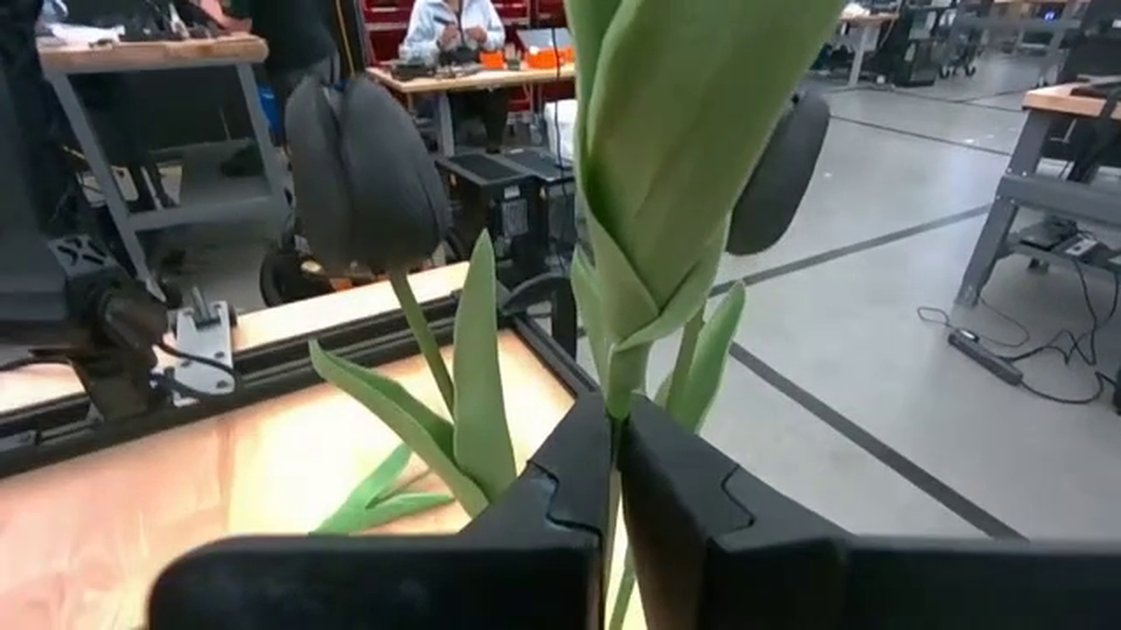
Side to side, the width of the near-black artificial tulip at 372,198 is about 0.03 metres.
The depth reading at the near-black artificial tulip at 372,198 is 0.12 metres.
